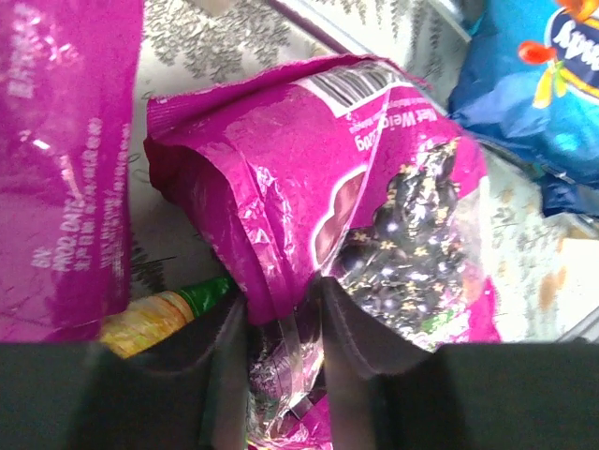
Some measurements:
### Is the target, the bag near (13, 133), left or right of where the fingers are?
left

